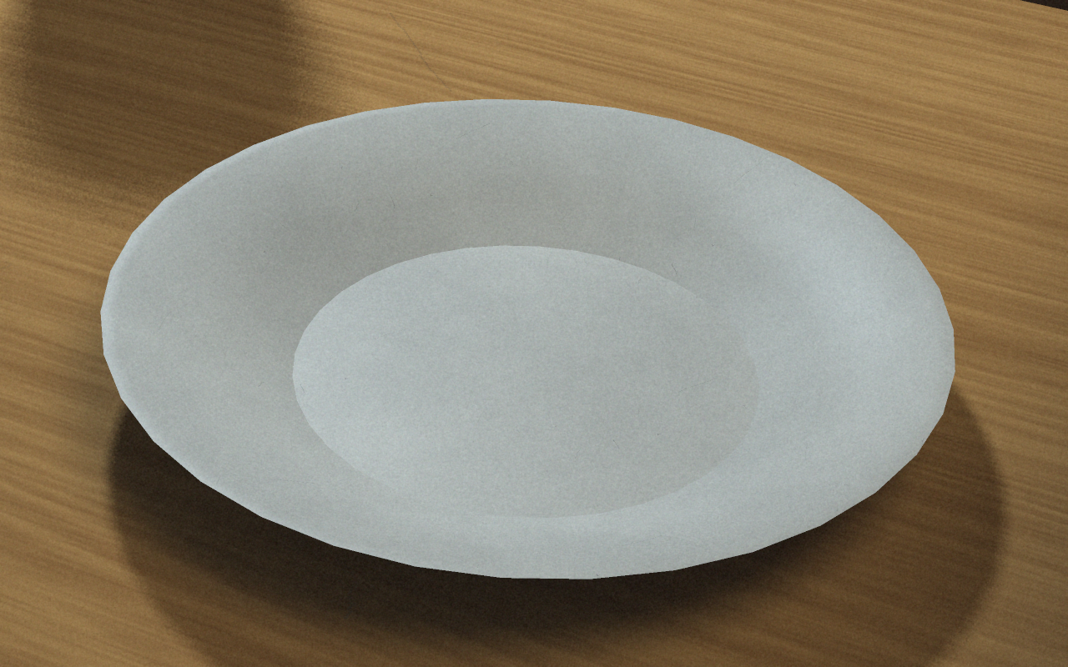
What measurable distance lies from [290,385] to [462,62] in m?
0.15

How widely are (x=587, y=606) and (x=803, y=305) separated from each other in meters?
0.10

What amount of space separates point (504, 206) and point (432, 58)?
0.289 feet

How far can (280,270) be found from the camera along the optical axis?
43.8 cm

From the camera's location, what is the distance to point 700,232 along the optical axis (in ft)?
1.50

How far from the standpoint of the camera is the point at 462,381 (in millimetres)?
418

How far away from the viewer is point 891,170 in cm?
50.3

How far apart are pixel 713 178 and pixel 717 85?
77 millimetres

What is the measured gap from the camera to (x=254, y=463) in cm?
37.6

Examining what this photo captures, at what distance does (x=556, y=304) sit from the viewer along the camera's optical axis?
0.44 m

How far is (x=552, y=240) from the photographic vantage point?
0.46 m

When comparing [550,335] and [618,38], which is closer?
[550,335]

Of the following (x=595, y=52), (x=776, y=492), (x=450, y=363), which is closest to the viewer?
(x=776, y=492)

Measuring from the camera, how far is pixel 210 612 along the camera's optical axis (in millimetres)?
365

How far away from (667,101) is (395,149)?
89mm

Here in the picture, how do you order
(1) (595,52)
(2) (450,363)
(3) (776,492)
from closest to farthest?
(3) (776,492) < (2) (450,363) < (1) (595,52)

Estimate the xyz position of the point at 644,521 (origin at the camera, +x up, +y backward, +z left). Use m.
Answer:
(-0.034, -0.377, -0.020)

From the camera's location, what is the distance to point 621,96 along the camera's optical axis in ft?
1.73

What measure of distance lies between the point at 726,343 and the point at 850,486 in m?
0.07

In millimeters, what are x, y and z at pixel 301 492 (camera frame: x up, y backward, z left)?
(-28, -370, 41)

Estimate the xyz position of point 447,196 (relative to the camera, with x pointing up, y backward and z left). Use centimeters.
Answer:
(3.0, -46.4, 1.9)

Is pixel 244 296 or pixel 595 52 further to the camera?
pixel 595 52

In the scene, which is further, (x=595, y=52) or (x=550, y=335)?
(x=595, y=52)
